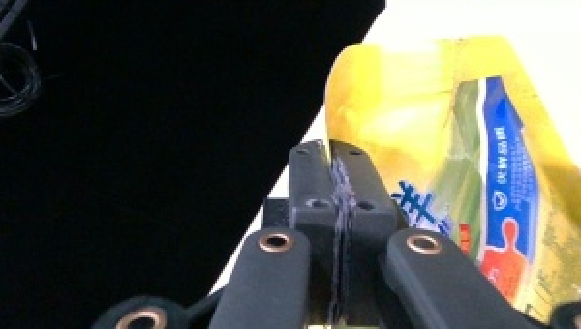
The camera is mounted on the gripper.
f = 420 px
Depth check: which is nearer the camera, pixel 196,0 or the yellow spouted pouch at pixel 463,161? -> the yellow spouted pouch at pixel 463,161
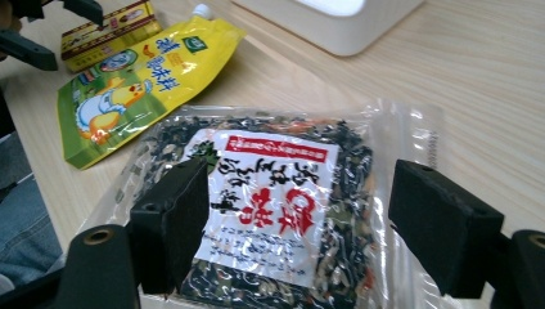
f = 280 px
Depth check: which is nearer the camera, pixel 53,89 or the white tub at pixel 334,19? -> the white tub at pixel 334,19
